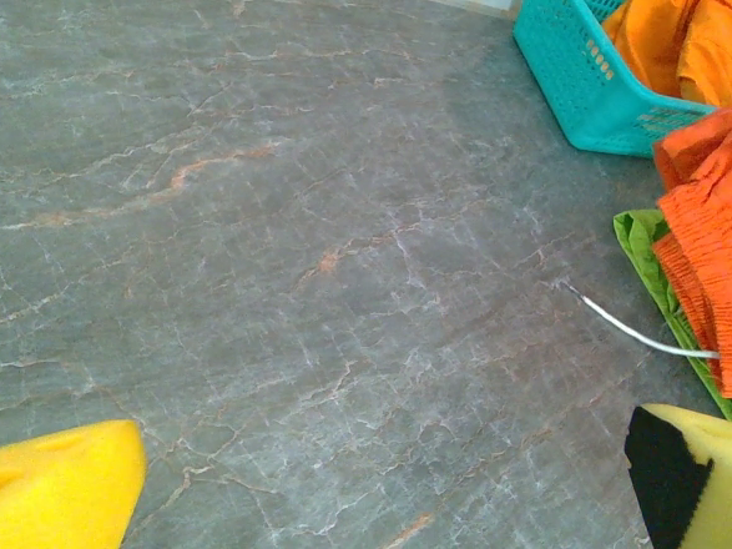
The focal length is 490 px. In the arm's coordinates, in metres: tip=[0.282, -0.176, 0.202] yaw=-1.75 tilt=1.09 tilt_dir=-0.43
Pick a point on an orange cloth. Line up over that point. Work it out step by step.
Orange cloth: pixel (720, 165)
Spot straight below the gripper: (225, 519)
Error right in the image ≈ 0.315 m
Error up in the image ≈ 0.240 m
Image right, in the arm's axes = (cos(yaw), sin(yaw)) = (cos(-1.75), sin(-1.75)) = (-0.178, -0.984)
Image up, in the arm's axes = (-sin(yaw), cos(yaw)) = (0.984, -0.178)
Move = error right * image right + error up * image up = 0.315 * (-0.178, -0.984) + 0.240 * (0.984, -0.178) = (0.180, -0.353) m
Goal = tip + move = (0.282, -0.176) + (0.180, -0.353) = (0.462, -0.529) m
Length of the move = sqrt(0.180^2 + (-0.353)^2) = 0.396 m
Lined up before moving (within 0.02 m)? 0.396 >= 0.02, so no
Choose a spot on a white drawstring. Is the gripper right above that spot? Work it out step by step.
White drawstring: pixel (586, 300)
Spot straight below the gripper: (225, 519)
Error right in the image ≈ 0.272 m
Error up in the image ≈ 0.172 m
Image right, in the arm's axes = (cos(yaw), sin(yaw)) = (cos(-1.75), sin(-1.75)) = (-0.178, -0.984)
Image up, in the arm's axes = (-sin(yaw), cos(yaw)) = (0.984, -0.178)
Move = error right * image right + error up * image up = 0.272 * (-0.178, -0.984) + 0.172 * (0.984, -0.178) = (0.121, -0.298) m
Goal = tip + move = (0.282, -0.176) + (0.121, -0.298) = (0.403, -0.474) m
Length of the move = sqrt(0.121^2 + (-0.298)^2) = 0.322 m
Lined up (within 0.02 m)? 0.322 >= 0.02, so no
